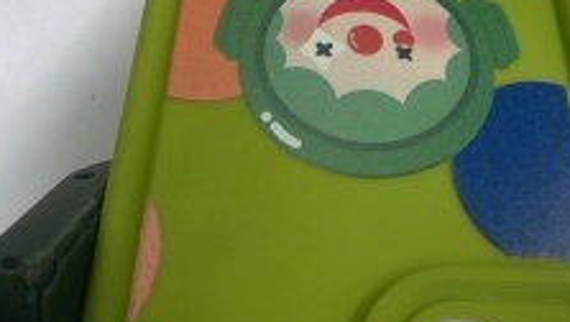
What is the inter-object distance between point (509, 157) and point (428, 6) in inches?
1.05

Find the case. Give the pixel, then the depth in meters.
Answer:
(366, 180), 0.074 meters

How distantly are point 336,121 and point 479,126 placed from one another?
0.78 inches

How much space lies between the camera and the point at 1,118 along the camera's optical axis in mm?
186

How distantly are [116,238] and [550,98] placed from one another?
0.205 feet

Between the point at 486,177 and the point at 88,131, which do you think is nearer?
the point at 486,177

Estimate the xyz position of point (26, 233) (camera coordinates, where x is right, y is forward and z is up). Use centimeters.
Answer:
(-3.1, 6.8, -0.9)

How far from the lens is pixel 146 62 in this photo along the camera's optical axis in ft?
0.266

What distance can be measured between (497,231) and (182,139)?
43mm

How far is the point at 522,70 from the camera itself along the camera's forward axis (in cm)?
7.9

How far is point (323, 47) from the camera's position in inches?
3.23

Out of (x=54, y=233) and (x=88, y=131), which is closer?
(x=54, y=233)

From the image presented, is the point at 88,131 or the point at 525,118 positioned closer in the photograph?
the point at 525,118

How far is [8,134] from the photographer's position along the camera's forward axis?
184 millimetres

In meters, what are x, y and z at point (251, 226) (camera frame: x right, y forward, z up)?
(-0.004, 0.072, -0.008)

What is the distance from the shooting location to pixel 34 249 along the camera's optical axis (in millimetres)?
64

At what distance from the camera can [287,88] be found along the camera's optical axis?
0.079m

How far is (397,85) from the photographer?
7.9 centimetres
